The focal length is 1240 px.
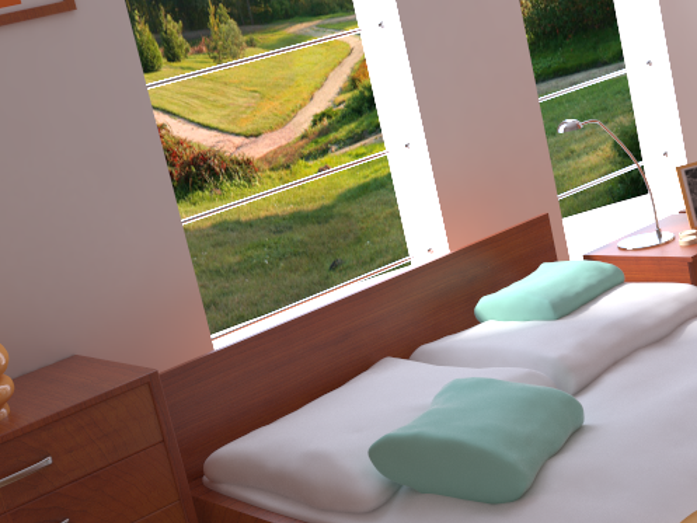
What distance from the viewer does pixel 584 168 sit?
6509 millimetres

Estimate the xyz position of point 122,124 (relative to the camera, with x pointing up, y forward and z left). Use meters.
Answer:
(0.35, 3.13, 0.57)

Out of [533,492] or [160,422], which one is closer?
[533,492]

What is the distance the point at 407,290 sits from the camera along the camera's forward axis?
11.2 ft

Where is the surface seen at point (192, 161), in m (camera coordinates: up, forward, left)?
(0.46, 5.65, 0.71)

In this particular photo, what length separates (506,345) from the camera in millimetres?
3127

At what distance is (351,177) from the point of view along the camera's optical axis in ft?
19.9

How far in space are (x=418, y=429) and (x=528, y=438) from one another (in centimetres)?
22

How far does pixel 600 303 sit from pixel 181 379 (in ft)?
3.66

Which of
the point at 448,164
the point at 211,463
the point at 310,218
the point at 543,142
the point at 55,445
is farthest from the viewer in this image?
the point at 310,218

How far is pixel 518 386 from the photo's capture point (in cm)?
272

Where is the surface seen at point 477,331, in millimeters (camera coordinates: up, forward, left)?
(-185, 3312, -338)

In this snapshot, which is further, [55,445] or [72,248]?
[72,248]

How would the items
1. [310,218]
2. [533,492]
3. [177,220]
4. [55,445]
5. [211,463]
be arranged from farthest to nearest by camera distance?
[310,218] → [177,220] → [211,463] → [55,445] → [533,492]

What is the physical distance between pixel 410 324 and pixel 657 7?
174cm

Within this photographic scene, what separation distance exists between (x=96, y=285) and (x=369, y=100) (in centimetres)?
317

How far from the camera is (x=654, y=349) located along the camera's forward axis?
122 inches

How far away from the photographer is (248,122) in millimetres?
5785

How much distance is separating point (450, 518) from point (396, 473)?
17 cm

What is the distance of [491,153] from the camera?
3948 millimetres

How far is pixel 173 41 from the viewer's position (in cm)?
557

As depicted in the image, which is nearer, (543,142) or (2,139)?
(2,139)

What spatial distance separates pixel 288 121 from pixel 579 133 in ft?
5.19
